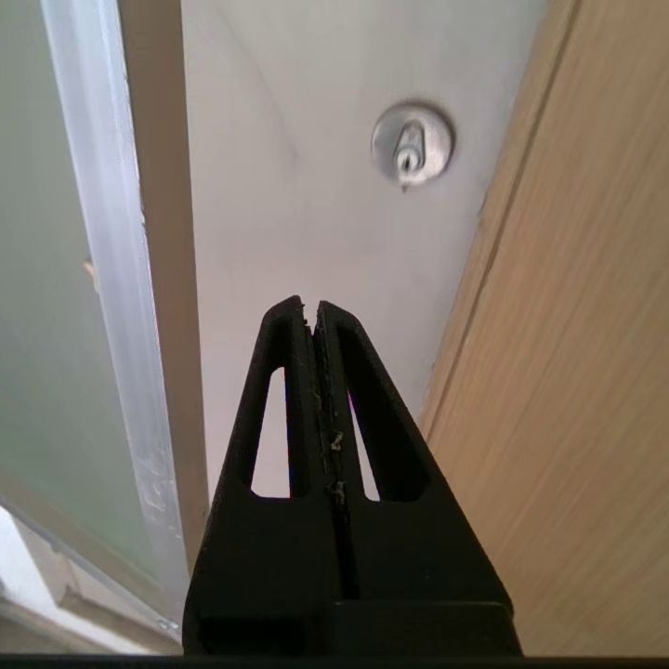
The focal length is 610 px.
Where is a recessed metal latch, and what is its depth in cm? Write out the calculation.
Location: (411, 133)
Edge pixels: (377, 166), (446, 120)
Span in pixels = √((446 − 377)² + (166 − 120)²) = 83 px
True span ≈ 4.8 cm
Distance from the camera = focal length × true span ÷ span in pixels = 610 × 4.8 ÷ 83 = 35.3 cm
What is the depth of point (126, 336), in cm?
20.2
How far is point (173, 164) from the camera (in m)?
0.161
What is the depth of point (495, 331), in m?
0.248
